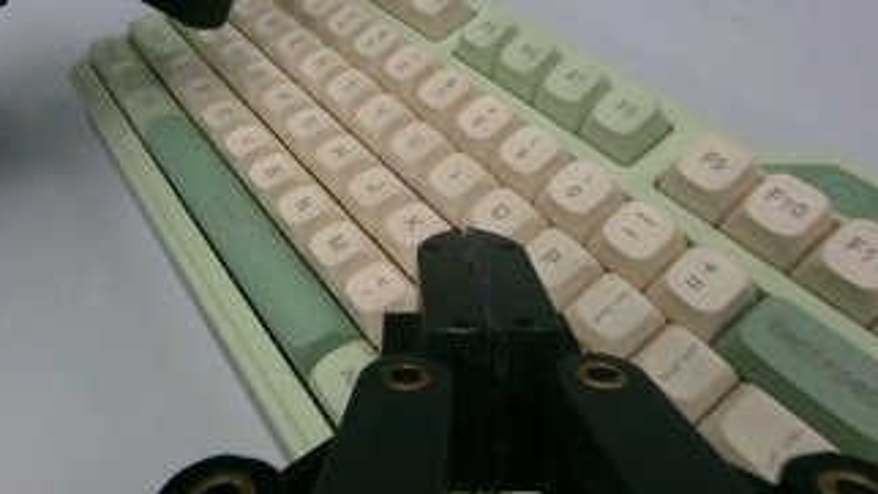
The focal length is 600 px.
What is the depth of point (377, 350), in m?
0.145
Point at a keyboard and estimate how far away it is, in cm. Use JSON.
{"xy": [380, 115], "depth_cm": 18.7}
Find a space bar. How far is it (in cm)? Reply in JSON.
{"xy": [306, 323], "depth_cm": 14.9}
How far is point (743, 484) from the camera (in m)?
0.050
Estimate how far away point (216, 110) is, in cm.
20.5
